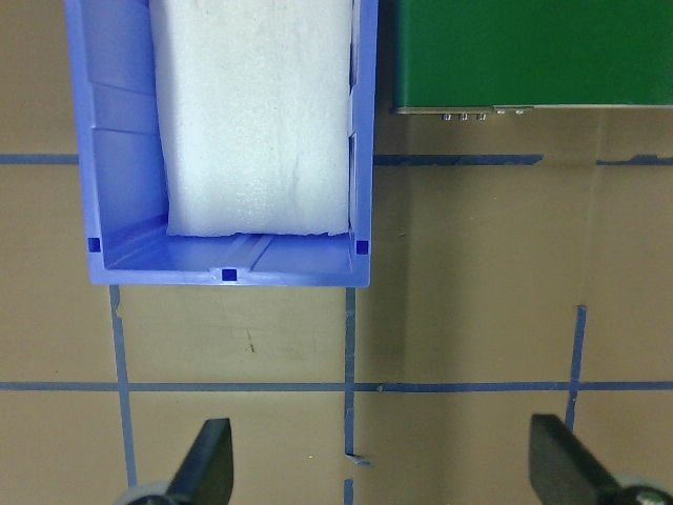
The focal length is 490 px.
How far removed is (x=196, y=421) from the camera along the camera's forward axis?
1.729ft

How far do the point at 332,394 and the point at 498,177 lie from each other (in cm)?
28.1

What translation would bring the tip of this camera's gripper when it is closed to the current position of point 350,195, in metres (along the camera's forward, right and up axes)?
(0.242, -0.003, 0.106)

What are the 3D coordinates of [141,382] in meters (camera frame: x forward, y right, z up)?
(0.517, -0.210, -0.136)

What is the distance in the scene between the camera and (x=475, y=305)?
1.649ft

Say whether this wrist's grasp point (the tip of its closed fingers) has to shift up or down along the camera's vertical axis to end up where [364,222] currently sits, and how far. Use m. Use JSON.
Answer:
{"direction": "up", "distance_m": 0.080}

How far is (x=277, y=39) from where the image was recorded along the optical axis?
41.6 cm

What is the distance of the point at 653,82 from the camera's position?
391mm

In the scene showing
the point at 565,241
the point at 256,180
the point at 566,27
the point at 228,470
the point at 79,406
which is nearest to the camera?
the point at 228,470

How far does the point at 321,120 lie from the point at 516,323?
287 mm

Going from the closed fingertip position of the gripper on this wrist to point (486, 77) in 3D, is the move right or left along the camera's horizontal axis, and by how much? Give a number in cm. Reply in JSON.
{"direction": "right", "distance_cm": 10.3}

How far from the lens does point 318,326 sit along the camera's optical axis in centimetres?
50.5

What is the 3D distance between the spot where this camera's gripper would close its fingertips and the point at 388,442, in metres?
0.405

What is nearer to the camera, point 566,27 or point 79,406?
point 566,27

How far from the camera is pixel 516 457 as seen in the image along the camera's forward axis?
541 mm

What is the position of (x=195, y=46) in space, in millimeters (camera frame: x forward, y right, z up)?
(417, -123, 178)

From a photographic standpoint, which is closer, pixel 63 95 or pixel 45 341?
pixel 63 95

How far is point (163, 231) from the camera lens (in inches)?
17.54

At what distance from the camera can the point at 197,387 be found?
1.701ft

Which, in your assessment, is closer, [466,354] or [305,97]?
[305,97]

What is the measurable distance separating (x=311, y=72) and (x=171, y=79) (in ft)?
0.398

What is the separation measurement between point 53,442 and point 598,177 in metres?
0.635

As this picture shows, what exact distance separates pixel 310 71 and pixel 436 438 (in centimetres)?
39.9

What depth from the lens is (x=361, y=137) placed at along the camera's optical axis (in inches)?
12.96

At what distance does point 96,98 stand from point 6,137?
19.6 cm

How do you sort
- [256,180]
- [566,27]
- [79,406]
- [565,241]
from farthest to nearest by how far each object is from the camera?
[79,406] → [565,241] → [256,180] → [566,27]

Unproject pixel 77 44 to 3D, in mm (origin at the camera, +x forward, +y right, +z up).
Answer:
(321, -173, 138)
